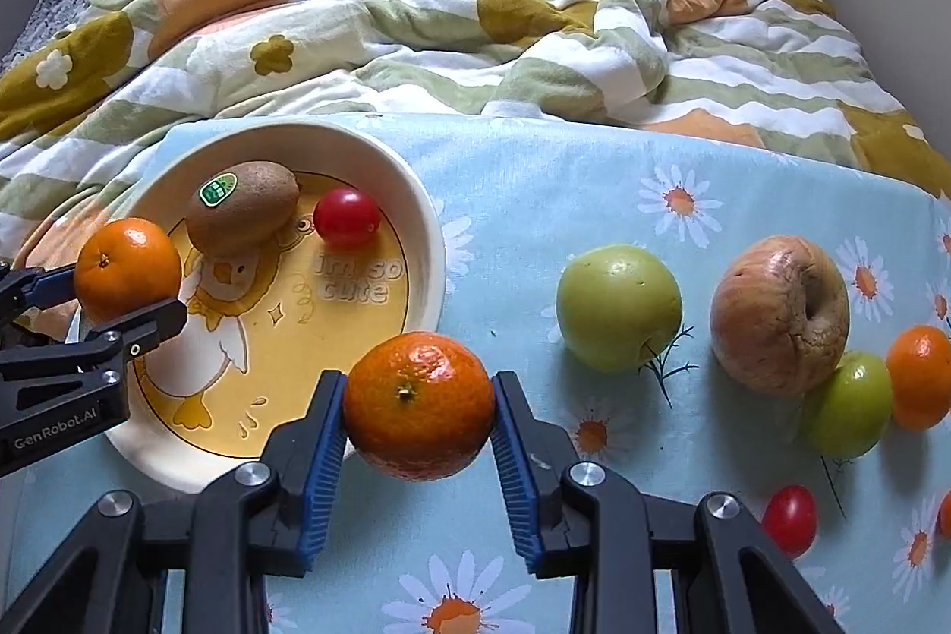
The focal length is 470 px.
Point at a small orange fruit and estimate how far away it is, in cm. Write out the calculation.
Location: (420, 395)
Endpoints: (342, 405), (495, 405)
Apparent size = 495 − 342 = 153 px
Real size ≈ 3.4 cm
Depth = focal length × real size ÷ apparent size = 470 × 3.4 ÷ 153 = 10.4 cm
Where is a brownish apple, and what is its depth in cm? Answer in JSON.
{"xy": [778, 317], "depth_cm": 14.0}
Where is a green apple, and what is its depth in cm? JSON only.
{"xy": [618, 296], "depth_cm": 16.6}
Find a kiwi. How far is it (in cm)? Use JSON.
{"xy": [247, 200], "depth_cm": 22.1}
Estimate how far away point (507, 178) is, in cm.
25.6
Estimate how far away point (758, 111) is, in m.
0.451
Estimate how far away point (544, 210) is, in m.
0.243
